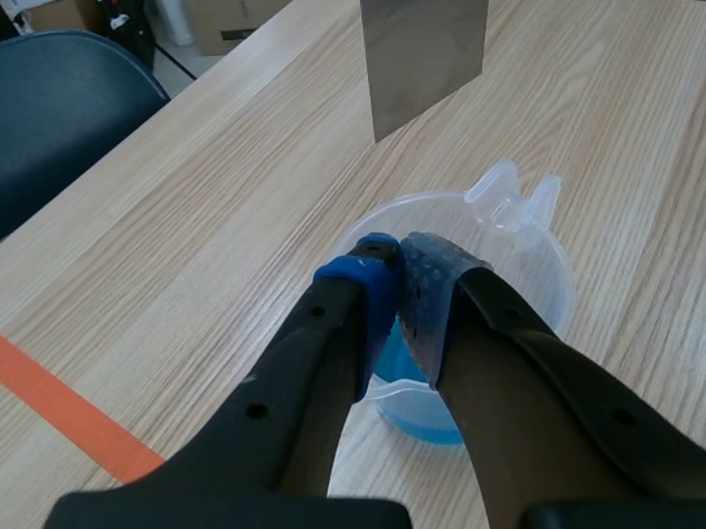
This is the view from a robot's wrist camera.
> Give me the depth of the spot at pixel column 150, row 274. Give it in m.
0.335 m
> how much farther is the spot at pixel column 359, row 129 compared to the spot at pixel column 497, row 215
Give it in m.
0.175 m
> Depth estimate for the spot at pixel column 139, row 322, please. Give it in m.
0.312 m
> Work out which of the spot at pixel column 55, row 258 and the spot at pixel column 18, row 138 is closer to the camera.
The spot at pixel column 55, row 258
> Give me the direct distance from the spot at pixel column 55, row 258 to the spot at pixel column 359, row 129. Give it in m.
0.241 m
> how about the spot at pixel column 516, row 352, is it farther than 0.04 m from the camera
Yes
